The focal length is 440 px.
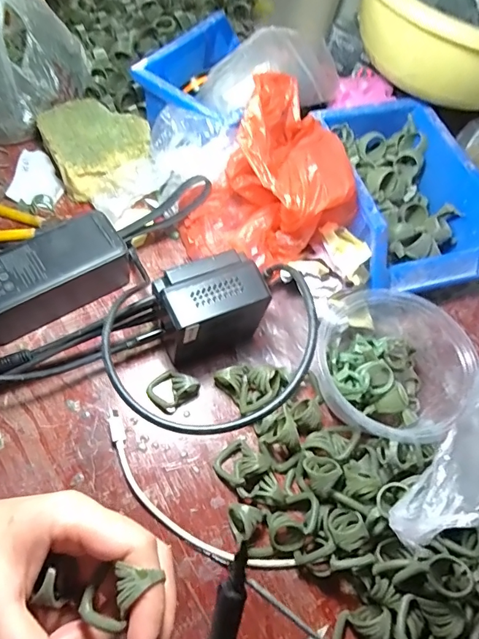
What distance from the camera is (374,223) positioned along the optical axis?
0.37 metres

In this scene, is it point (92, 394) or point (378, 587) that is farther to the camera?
point (92, 394)

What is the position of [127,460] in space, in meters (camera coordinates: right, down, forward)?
(-0.086, 0.107, 0.320)

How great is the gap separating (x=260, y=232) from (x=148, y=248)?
0.360ft

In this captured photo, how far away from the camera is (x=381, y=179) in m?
0.42

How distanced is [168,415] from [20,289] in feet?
0.50

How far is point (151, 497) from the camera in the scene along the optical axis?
312 mm

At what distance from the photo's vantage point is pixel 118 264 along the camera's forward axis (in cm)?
37.4

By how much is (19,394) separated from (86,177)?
21.1cm

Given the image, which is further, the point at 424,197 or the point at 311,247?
the point at 424,197

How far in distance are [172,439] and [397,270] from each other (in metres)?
0.23

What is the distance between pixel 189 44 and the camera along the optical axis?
46.0cm

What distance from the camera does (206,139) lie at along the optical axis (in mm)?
405

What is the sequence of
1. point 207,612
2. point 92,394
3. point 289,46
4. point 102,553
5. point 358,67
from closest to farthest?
point 102,553
point 207,612
point 92,394
point 289,46
point 358,67

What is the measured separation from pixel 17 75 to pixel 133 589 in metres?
0.45

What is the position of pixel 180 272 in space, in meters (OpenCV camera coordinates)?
(-0.046, -0.034, 0.319)

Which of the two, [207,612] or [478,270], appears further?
[478,270]

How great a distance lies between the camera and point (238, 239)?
388 mm

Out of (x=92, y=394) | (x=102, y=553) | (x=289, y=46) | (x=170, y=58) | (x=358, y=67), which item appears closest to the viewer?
(x=102, y=553)

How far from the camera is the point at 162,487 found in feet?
1.04

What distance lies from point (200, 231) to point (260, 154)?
0.319 ft

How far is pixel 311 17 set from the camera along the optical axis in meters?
0.56

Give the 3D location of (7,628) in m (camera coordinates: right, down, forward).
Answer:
(-0.094, 0.126, 0.165)
